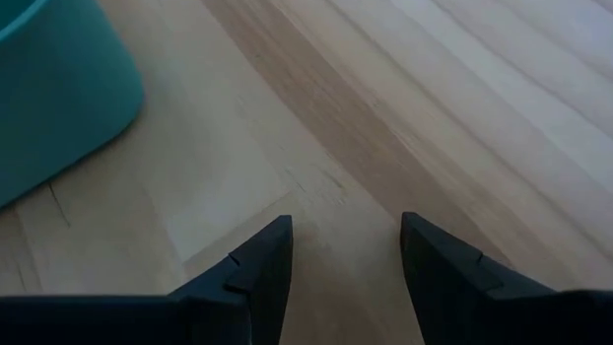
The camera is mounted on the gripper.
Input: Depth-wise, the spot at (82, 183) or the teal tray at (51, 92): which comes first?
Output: The teal tray at (51, 92).
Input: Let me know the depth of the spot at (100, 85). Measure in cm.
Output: About 11.0 cm.
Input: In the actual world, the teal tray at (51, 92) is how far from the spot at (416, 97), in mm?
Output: About 128 mm.
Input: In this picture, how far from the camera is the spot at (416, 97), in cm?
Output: About 13.3 cm.
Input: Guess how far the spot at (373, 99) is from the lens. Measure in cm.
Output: About 13.4 cm.
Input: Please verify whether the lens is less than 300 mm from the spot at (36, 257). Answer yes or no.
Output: Yes.
